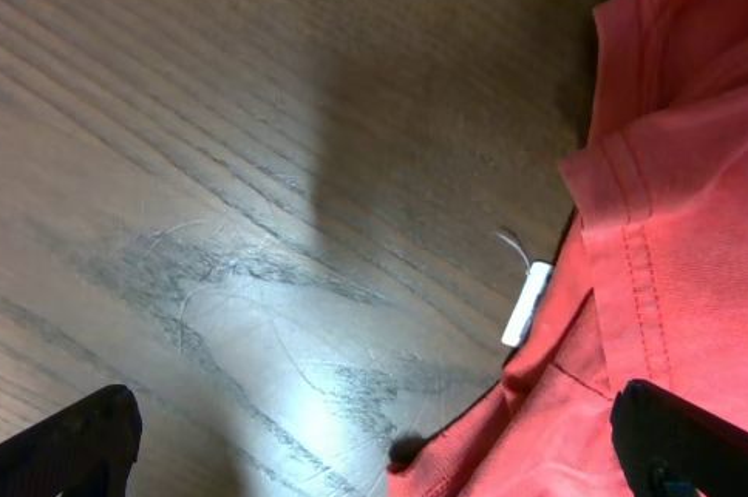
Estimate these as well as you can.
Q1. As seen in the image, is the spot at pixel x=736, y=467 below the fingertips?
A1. yes

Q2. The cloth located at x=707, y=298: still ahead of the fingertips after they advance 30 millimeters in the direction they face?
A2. yes

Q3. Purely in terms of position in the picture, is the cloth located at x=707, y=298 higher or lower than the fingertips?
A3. higher

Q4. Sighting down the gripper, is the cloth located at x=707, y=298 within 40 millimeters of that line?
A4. no

